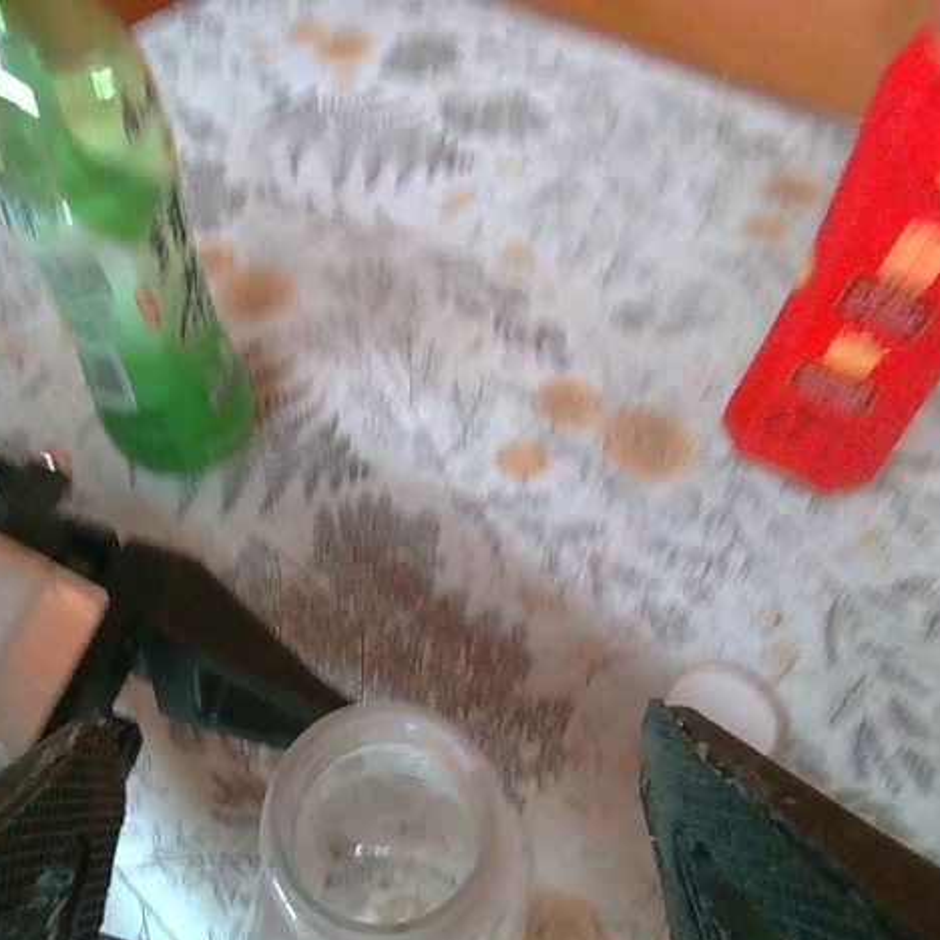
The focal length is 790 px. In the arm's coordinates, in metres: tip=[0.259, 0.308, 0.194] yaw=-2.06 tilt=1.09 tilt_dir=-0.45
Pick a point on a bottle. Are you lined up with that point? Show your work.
Bottle: pixel (724, 703)
Going straight down, the gripper lands at: (388, 785)
Error right in the picture ~ 0.111 m
Error up in the picture ~ 0.070 m
Picture right, in the arm's axes = (cos(yaw), sin(yaw)) = (cos(-2.06), sin(-2.06)) = (-0.470, -0.883)
Picture up, in the arm's axes = (-sin(yaw), cos(yaw)) = (0.883, -0.470)
Move = error right * picture right + error up * picture up = 0.111 * (-0.470, -0.883) + 0.070 * (0.883, -0.470) = (0.010, -0.131) m
Goal = tip + move = (0.259, 0.308) + (0.010, -0.131) = (0.269, 0.177) m
Distance to move = sqrt(0.010**2 + (-0.131)**2) = 0.131 m
Lined up (within 0.02 m)? 0.131 >= 0.02, so no
